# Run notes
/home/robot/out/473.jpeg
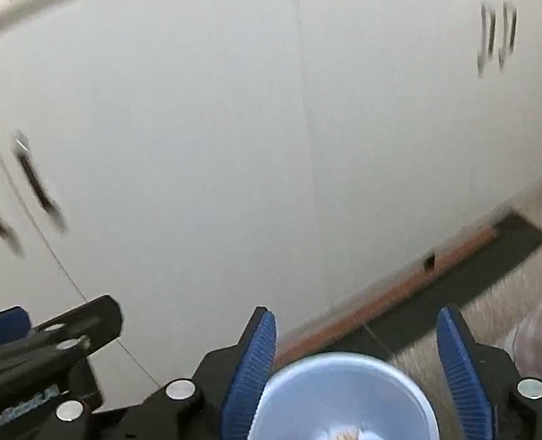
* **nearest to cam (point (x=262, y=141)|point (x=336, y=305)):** point (x=262, y=141)
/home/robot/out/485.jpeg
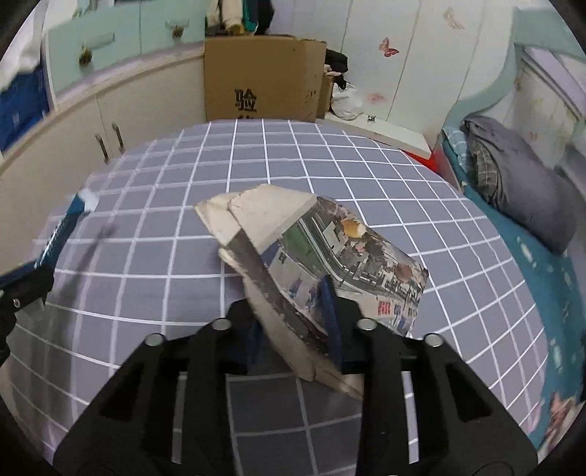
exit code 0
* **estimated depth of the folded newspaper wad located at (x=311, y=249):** 12.3 centimeters
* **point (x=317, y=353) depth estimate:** 9.8 centimeters
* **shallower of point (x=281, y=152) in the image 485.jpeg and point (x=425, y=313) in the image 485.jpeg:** point (x=425, y=313) in the image 485.jpeg
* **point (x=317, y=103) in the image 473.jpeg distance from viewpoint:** 49.7 centimeters
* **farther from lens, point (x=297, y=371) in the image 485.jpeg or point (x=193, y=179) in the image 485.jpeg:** point (x=193, y=179) in the image 485.jpeg
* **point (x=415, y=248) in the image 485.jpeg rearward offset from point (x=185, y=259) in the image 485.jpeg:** 2.7 centimeters
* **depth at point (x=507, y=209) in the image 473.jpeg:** 99.8 centimeters
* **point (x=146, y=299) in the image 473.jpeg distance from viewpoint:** 54.9 centimeters
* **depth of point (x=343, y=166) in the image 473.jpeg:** 58.1 centimeters
